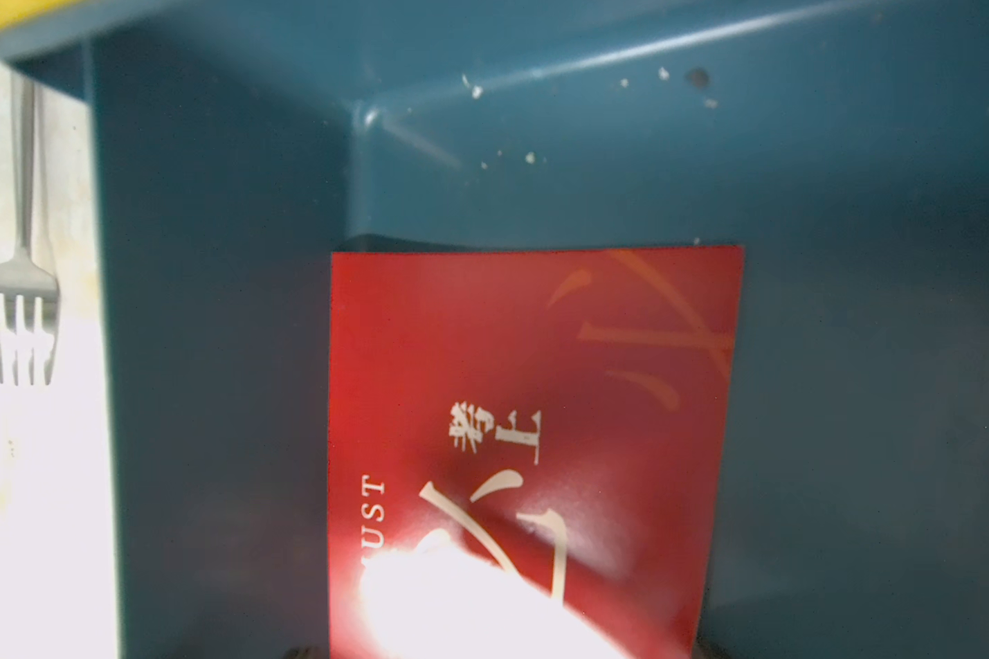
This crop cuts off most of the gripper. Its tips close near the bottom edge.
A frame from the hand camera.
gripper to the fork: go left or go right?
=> Left
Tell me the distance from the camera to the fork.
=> 23.8 centimetres
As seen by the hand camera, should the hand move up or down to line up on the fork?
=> Up
